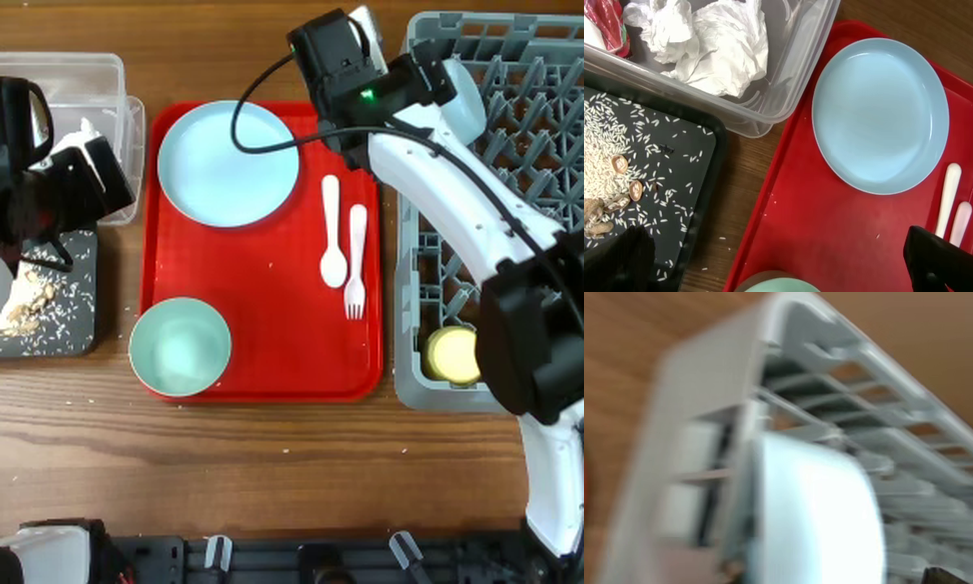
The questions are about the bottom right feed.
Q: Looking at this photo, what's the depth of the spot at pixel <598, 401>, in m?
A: 0.201 m.
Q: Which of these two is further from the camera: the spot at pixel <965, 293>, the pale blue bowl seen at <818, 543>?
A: The spot at pixel <965, 293>.
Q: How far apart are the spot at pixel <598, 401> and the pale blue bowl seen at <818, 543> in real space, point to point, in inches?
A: 5.8 in.
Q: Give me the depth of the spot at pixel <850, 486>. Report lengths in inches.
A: 6.0 in.
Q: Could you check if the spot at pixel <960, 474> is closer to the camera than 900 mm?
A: Yes.
